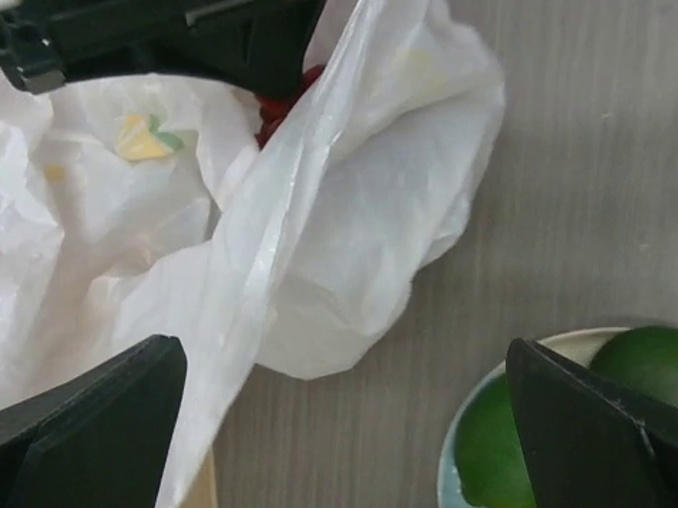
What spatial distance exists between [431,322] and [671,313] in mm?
137

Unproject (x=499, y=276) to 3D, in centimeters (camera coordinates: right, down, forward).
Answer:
(9.8, 1.4, 34.2)

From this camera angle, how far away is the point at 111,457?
10.4 centimetres

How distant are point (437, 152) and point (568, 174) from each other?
0.398 feet

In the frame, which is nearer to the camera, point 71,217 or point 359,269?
point 359,269

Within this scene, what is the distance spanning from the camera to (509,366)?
0.486 ft

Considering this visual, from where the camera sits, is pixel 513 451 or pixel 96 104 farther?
pixel 96 104

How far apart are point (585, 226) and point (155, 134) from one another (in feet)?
0.815

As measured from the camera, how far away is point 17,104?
0.328 metres

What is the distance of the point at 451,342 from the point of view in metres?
0.354

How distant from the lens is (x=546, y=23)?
1.093 ft

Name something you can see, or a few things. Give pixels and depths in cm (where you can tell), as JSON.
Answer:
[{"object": "bag", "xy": [329, 226], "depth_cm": 23.4}, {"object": "plate", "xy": [450, 481]}]

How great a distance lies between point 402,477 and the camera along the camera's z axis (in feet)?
1.204

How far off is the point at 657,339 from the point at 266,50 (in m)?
0.214

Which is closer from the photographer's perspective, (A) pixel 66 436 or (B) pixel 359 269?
(A) pixel 66 436

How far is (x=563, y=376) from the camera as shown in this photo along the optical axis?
0.110 meters

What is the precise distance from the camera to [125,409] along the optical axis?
0.111m

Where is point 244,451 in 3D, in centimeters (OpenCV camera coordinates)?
(-7.2, 15.2, 42.7)
